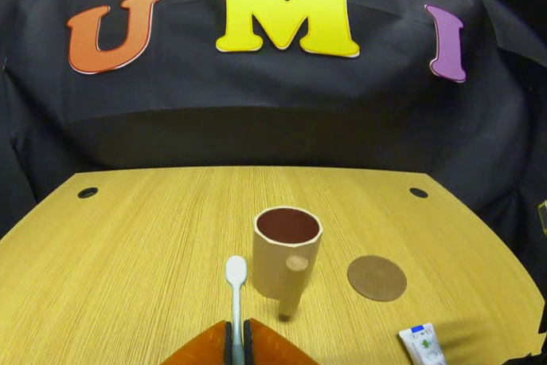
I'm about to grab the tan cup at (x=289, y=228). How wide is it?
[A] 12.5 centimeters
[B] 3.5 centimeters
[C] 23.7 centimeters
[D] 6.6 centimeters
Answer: D
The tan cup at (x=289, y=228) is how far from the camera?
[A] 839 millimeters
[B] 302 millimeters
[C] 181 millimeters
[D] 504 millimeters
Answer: B
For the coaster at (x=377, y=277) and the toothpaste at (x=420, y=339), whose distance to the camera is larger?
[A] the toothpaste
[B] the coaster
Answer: B
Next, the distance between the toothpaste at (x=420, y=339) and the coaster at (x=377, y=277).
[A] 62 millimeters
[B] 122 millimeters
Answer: B
